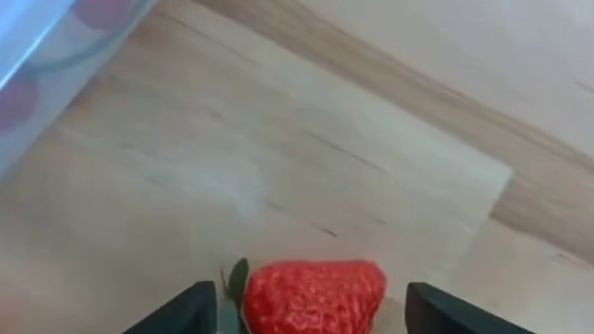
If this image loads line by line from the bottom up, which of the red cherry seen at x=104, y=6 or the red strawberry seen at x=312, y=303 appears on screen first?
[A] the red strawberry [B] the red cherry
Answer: A
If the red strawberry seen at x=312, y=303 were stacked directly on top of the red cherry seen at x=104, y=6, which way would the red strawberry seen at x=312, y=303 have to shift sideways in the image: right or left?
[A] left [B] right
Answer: A
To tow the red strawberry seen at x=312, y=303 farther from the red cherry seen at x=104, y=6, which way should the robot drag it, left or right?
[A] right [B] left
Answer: A
